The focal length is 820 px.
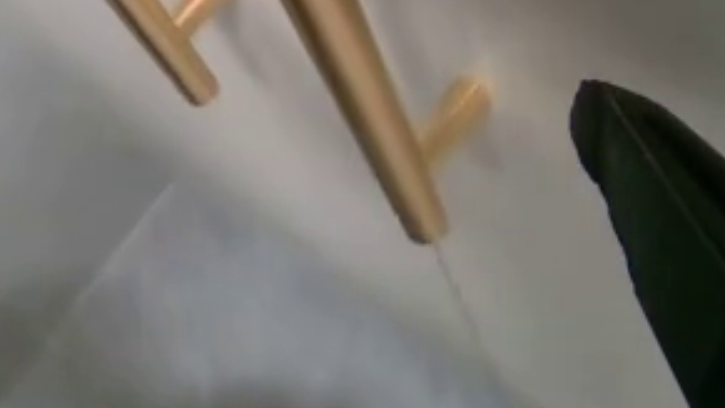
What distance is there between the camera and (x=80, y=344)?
0.85 meters

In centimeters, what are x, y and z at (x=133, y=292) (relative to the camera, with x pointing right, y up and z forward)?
(-24.6, -9.6, 86.1)

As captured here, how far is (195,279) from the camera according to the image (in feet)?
2.78

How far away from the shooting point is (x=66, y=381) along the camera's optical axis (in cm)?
84.2

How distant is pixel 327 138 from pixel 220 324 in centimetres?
51.6

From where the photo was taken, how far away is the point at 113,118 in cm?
76.3

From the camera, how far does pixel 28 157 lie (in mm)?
714

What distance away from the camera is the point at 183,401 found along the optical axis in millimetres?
805

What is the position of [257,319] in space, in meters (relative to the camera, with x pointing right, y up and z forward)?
(-0.106, -0.114, 0.817)

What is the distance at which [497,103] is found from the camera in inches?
8.77

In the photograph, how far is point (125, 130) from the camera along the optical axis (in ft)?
2.58

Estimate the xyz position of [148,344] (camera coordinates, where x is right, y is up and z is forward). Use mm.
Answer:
(-222, -146, 836)

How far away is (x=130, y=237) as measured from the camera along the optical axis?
87.8cm
